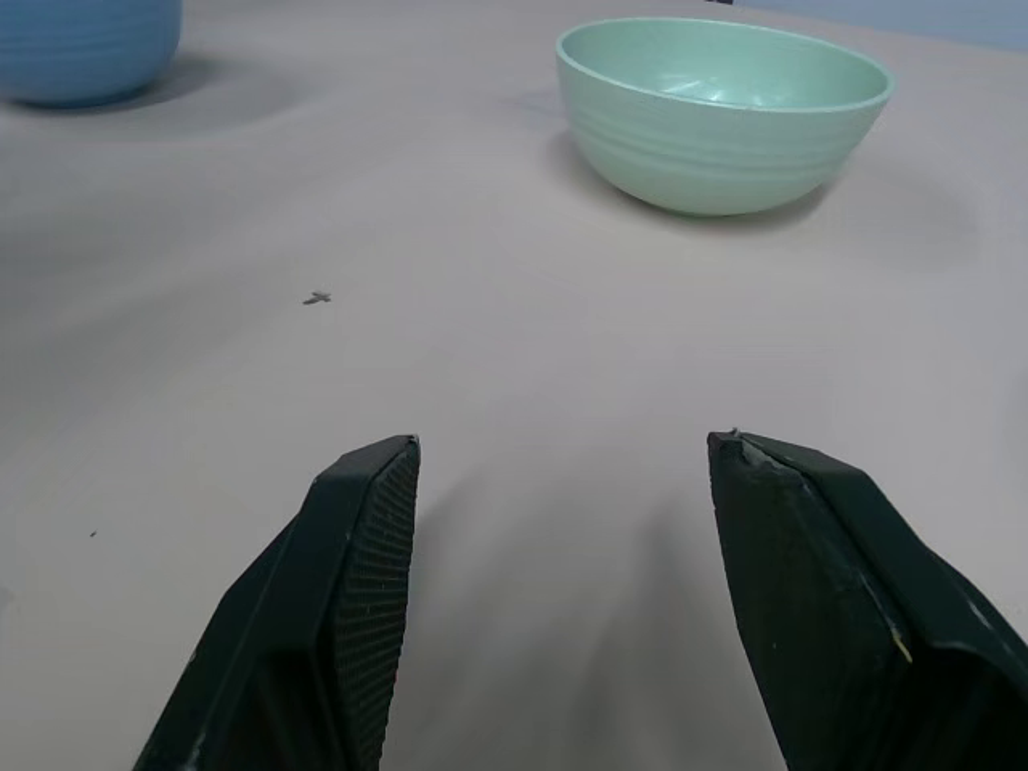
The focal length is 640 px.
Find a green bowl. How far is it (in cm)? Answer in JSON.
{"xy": [701, 116], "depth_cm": 21.3}
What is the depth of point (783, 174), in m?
0.23
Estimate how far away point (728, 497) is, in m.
0.09
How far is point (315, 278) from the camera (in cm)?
22.1
